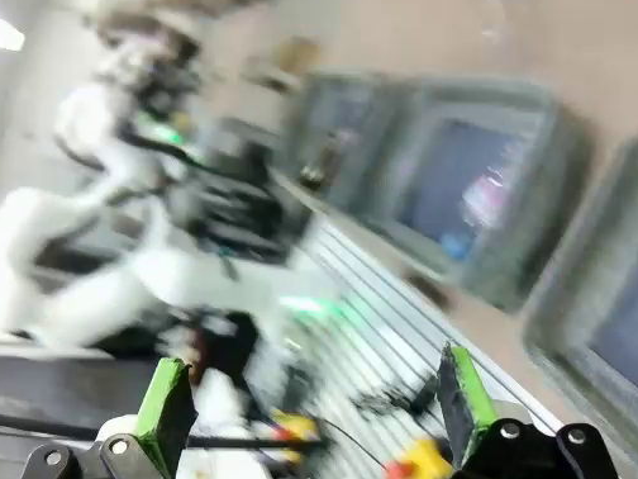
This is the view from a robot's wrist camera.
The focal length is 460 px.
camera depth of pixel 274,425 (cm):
103.5
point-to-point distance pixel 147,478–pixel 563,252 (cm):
36.3
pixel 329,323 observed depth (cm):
99.9
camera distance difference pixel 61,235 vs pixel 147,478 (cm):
76.1
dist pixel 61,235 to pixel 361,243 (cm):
60.5
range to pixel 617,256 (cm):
37.3
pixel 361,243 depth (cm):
77.4
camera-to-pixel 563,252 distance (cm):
35.3
